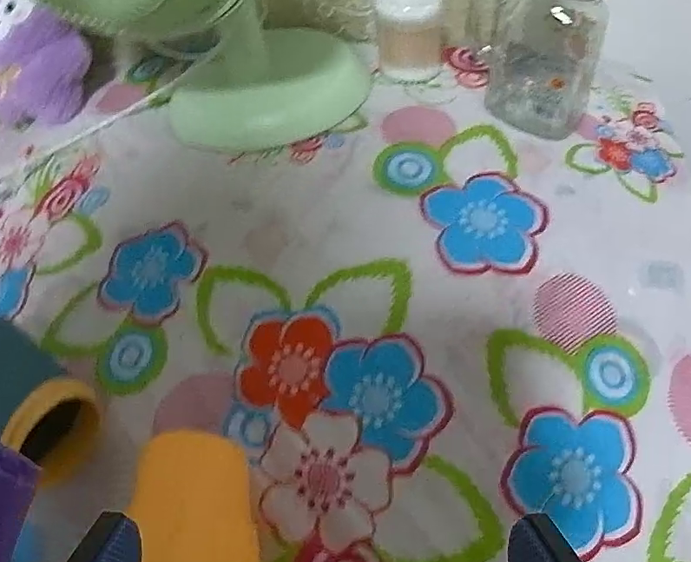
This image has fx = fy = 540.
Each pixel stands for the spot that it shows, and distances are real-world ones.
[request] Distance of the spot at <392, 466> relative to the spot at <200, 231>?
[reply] About 204 millimeters
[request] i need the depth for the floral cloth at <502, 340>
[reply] About 289 millimeters
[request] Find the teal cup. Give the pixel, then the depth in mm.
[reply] <16, 383>, 236 millimeters
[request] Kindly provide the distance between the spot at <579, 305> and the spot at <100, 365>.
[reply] About 293 millimeters
